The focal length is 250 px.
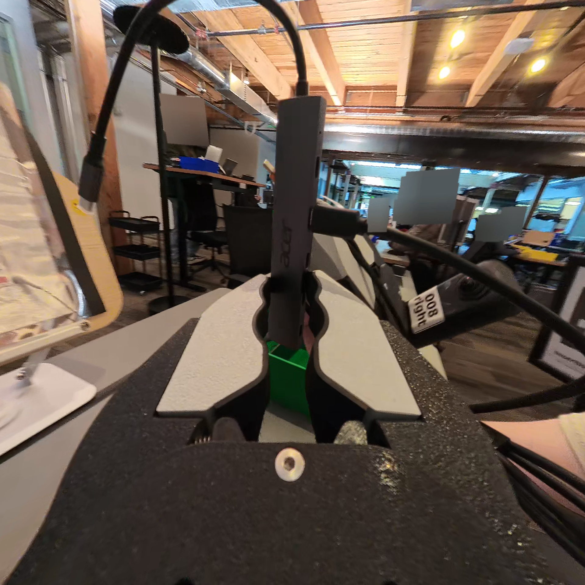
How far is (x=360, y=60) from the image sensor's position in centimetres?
424.2

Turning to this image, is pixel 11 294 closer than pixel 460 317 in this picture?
No

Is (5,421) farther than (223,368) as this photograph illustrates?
Yes

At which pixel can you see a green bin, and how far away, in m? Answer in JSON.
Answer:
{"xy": [286, 376], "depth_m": 0.408}

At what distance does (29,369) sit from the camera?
388 millimetres

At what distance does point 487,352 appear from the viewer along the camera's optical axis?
223.4cm

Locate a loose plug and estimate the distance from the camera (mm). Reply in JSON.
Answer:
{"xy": [90, 180], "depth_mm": 143}

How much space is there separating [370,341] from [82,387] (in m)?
0.525

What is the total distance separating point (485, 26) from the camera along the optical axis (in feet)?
10.257

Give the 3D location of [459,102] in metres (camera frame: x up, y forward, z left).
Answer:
(3.592, 4.641, -3.149)

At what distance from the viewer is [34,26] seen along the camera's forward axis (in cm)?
282.8

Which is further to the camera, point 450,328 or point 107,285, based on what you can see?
point 107,285

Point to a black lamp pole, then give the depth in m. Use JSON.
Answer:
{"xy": [161, 158], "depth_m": 1.710}

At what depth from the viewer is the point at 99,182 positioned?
149 millimetres

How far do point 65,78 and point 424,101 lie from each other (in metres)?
5.916

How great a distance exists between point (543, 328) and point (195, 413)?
3.042 ft

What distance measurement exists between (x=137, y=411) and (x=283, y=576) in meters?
0.047

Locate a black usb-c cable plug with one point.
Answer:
(335,221)

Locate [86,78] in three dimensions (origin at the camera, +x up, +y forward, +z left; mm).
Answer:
(1872, 2143, 1803)

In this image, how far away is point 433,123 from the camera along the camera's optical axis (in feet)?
15.849

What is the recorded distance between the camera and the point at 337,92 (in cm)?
476.0

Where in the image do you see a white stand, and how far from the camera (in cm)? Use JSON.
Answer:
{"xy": [46, 393], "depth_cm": 39.5}

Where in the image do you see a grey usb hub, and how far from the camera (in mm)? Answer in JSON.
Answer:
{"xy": [297, 205], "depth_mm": 116}
